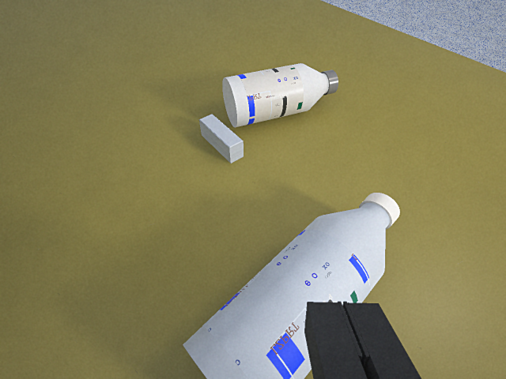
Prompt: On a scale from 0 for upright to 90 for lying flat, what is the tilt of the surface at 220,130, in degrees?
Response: ~90 degrees

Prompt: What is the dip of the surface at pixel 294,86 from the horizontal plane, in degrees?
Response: ~48 degrees

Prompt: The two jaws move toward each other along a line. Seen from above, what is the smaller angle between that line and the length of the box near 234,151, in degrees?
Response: ~51 degrees

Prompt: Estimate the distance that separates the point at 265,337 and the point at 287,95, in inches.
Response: ~10.6 inches

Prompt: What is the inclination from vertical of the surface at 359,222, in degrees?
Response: ~63 degrees

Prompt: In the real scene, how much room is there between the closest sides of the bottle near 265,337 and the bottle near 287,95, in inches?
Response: ~6.1 inches

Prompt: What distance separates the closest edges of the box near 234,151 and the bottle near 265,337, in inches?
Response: ~5.0 inches

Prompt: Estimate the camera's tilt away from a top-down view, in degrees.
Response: ~40 degrees

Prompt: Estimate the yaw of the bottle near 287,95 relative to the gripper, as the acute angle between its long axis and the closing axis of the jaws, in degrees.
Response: ~22 degrees

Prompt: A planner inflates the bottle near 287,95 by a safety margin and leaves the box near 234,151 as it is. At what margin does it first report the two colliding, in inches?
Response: ~0.6 inches

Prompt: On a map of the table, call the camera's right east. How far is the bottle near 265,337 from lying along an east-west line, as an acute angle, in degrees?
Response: ~44 degrees

